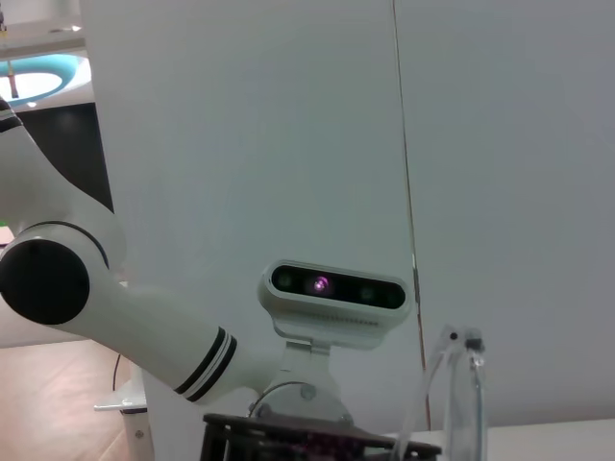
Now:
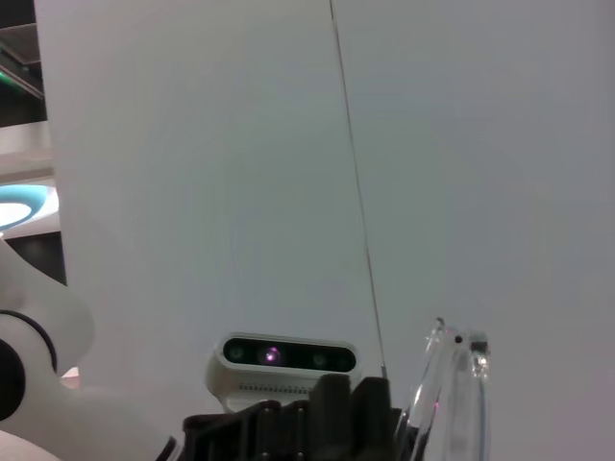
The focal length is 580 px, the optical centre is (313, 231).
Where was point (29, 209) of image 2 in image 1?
[60, 80]
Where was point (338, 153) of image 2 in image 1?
[381, 45]
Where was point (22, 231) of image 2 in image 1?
[54, 102]
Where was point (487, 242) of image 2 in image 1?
[530, 145]
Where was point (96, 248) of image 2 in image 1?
[134, 138]
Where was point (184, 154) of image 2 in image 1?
[219, 42]
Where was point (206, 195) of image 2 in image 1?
[242, 87]
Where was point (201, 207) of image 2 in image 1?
[237, 100]
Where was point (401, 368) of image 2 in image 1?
[431, 267]
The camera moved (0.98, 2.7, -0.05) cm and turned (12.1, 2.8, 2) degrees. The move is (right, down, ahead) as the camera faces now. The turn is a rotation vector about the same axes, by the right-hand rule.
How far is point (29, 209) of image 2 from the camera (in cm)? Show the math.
Match in image 1: (60, 80)
Lens distortion: small
Corrected for the turn = (60, 80) rotated by (-12.1, -2.8, -2) degrees = (31, 213)
Disparity in y = 213 - 209 = 4 px, too small to triangulate
Depth by eye ≈ 311.5 cm
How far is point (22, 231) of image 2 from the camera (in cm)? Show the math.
Match in image 1: (54, 102)
Lens distortion: small
Corrected for the turn = (54, 102) rotated by (-12.1, -2.8, -2) degrees = (23, 235)
Disparity in y = 235 - 231 = 4 px, too small to triangulate
Depth by eye ≈ 346.5 cm
